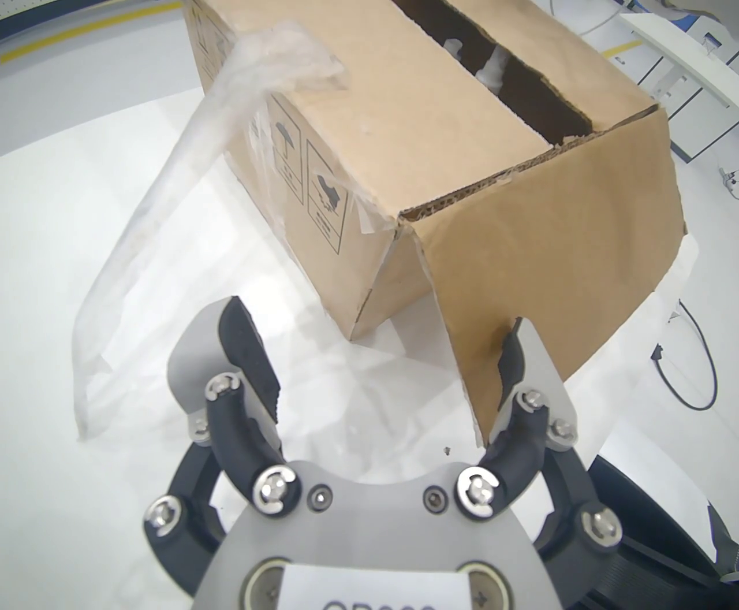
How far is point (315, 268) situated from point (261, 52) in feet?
0.41

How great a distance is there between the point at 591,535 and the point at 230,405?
95 millimetres

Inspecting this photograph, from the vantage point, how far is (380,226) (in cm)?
10.9

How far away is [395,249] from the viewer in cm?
11.9

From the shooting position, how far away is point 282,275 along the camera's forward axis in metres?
0.26

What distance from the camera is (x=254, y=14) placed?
0.13 meters

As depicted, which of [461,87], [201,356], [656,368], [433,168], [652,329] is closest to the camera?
[201,356]

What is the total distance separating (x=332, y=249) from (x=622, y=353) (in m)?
0.35

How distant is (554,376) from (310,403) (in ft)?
0.58

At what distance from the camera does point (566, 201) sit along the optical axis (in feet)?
0.46

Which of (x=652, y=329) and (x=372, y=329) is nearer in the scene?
(x=372, y=329)

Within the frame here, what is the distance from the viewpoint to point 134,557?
160mm

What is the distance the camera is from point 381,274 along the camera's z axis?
13.8cm

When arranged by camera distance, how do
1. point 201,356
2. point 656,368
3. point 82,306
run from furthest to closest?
point 656,368, point 82,306, point 201,356

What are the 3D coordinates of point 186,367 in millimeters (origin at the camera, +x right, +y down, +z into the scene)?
(-58, 19, 82)

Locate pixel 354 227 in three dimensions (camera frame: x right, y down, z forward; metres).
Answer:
(-0.010, -0.035, 0.126)

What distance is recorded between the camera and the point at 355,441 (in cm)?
21.5

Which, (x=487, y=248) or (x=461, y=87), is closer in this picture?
(x=487, y=248)

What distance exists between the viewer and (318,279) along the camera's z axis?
0.21 m

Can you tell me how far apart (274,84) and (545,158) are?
12.9 cm

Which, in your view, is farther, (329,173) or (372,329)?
(372,329)

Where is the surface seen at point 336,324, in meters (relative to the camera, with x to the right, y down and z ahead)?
(-0.036, 0.017, 0.248)

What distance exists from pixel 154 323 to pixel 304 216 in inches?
6.33
